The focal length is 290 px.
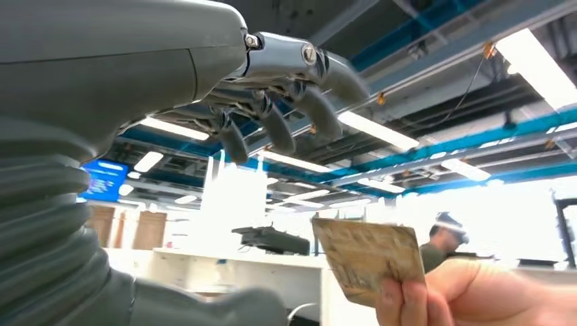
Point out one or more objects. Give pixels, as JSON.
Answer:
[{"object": "ID card", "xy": [368, 257]}]

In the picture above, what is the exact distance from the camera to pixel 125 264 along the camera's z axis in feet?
4.192

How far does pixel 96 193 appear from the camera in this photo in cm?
418.2
